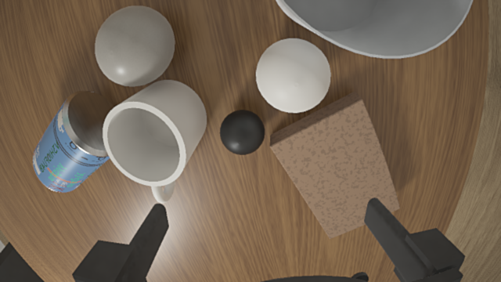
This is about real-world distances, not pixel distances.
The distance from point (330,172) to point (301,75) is 10.8 centimetres.
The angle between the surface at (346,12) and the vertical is 90 deg.
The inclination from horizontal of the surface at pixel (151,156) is 90 deg.
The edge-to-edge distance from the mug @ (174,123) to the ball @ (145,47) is 0.5 centimetres.
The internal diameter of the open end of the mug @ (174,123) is 6.7 centimetres.
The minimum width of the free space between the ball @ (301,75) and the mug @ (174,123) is 5.9 centimetres.
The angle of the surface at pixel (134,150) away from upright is 0 deg.
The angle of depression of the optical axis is 62 deg.
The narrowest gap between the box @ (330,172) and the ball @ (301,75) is 1.8 centimetres.
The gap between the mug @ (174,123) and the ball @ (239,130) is 1.8 centimetres.
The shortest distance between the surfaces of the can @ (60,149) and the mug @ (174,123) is 1.1 centimetres.
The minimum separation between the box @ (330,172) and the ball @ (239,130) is 0.7 centimetres.
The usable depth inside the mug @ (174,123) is 6.2 centimetres.
